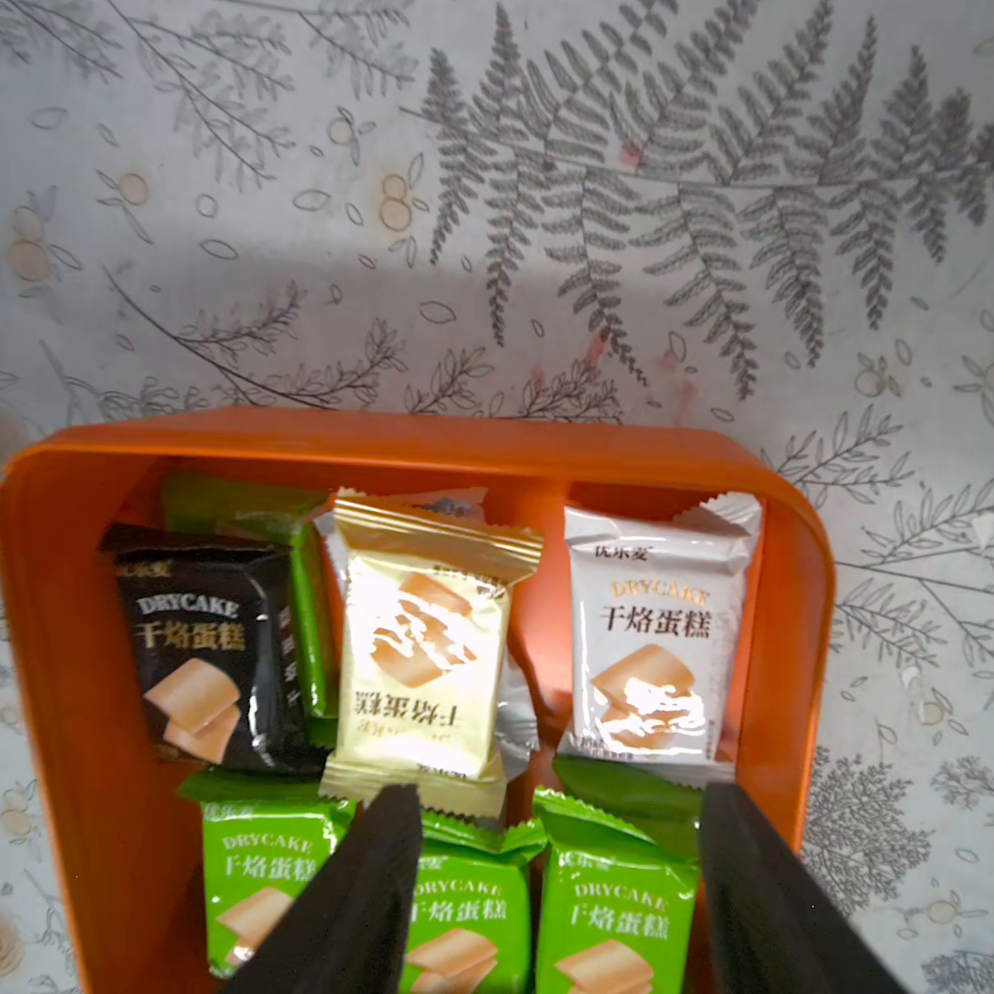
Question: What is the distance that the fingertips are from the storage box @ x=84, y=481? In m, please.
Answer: 0.140 metres

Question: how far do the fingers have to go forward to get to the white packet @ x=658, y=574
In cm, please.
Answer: 6.3 centimetres

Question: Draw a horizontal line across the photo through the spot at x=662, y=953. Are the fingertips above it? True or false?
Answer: True

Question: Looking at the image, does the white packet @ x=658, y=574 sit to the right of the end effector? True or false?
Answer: True

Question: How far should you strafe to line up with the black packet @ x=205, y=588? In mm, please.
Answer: 97 millimetres to the left

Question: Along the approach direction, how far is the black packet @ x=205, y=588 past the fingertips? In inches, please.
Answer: 2.4 inches

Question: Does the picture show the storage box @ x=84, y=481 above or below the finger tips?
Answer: Above

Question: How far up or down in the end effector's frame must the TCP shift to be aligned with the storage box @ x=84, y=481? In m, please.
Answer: 0.028 metres up

